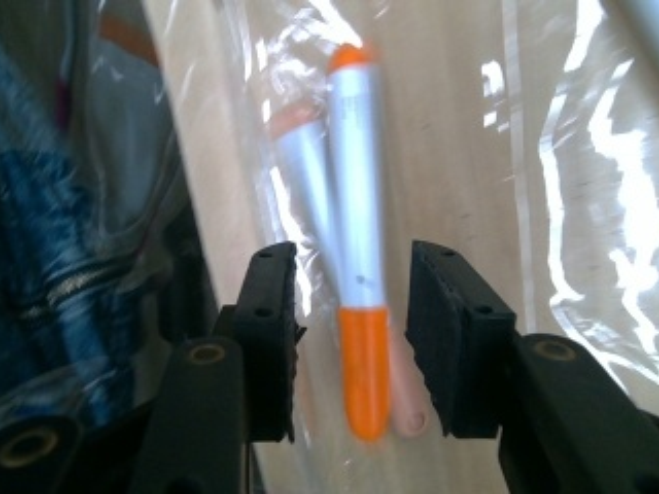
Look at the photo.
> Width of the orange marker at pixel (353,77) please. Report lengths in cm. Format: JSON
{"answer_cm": 1.7}
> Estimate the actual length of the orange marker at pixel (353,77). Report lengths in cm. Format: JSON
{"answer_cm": 15.0}
